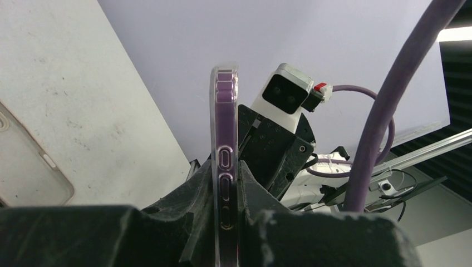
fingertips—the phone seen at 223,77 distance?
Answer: About 6.3 centimeters
